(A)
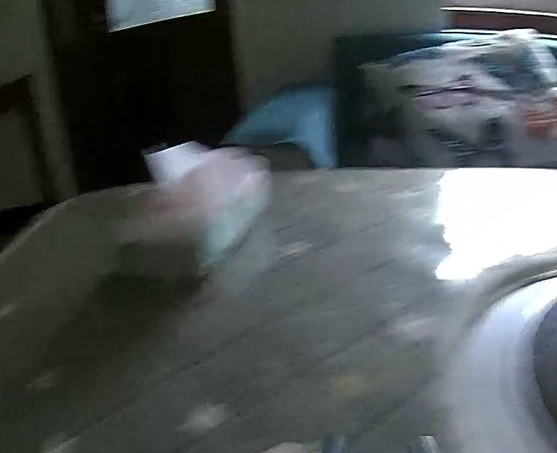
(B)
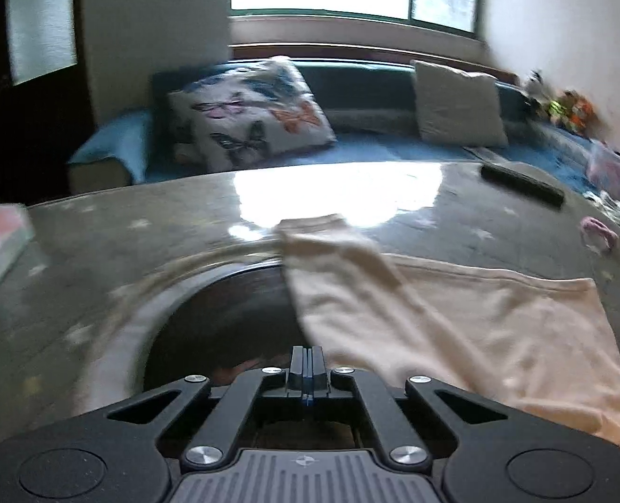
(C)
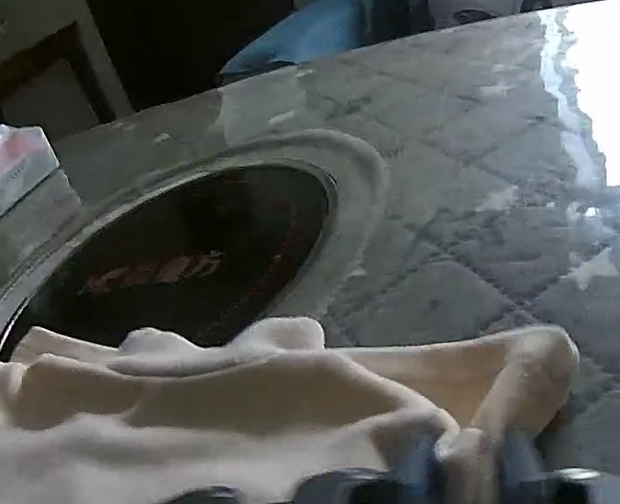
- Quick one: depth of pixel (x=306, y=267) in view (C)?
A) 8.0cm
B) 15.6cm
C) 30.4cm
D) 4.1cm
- C
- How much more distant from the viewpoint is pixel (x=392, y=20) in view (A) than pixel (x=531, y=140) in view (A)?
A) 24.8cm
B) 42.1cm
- B
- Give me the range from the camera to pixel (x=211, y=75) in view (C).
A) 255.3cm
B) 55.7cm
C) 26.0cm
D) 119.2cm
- A
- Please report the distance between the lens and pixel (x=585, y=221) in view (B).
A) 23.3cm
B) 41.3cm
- B
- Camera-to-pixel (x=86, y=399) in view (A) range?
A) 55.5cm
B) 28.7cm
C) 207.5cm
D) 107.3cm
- B
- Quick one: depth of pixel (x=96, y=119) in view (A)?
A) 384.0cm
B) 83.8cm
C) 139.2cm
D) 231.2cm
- D
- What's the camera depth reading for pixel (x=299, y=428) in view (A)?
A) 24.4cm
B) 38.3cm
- A
